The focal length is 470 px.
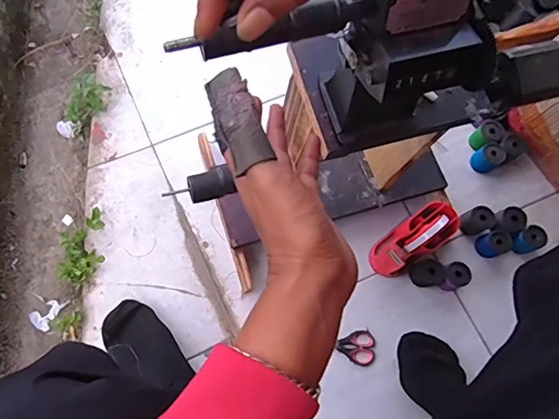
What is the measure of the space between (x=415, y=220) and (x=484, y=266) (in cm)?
18.2

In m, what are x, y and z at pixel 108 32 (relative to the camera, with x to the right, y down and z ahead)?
(-0.367, -0.379, 0.974)

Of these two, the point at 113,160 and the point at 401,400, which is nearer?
the point at 401,400

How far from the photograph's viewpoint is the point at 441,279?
86.1cm

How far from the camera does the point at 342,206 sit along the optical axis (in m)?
0.853

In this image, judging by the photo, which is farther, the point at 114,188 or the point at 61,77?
the point at 61,77

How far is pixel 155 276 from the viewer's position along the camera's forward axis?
2.735 ft

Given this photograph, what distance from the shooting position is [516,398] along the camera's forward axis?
458 millimetres

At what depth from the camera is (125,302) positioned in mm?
790

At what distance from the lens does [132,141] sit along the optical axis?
0.898m

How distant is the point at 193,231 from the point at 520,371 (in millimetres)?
563

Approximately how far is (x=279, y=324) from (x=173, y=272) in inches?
22.71

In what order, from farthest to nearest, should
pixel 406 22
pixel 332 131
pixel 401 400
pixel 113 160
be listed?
pixel 113 160 → pixel 401 400 → pixel 332 131 → pixel 406 22

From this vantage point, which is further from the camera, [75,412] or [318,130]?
[318,130]

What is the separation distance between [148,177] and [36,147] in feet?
0.838

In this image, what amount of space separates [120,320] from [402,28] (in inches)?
24.59

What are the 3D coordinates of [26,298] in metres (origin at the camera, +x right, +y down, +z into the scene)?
(-0.467, 0.164, 0.830)

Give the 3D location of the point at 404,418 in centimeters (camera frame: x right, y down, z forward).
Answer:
(19.9, 33.7, 79.2)

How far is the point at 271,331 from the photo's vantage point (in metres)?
0.296

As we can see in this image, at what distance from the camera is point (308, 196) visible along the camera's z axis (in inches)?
12.19

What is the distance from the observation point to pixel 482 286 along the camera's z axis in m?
0.906

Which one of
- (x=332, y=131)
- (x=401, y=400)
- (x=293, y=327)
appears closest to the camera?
(x=293, y=327)

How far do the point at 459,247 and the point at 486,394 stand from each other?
46.3 cm
